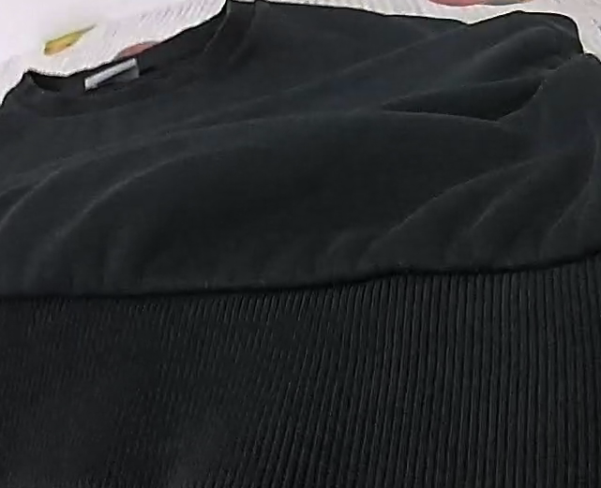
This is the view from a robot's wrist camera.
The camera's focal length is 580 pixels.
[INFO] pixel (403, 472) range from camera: 8.6 centimeters
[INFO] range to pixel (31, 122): 35.0 centimeters
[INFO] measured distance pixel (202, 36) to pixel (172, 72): 4.7 centimeters
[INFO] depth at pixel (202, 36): 36.7 centimeters
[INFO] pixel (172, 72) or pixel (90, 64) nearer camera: pixel (172, 72)
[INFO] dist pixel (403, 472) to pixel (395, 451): 0.4 centimeters
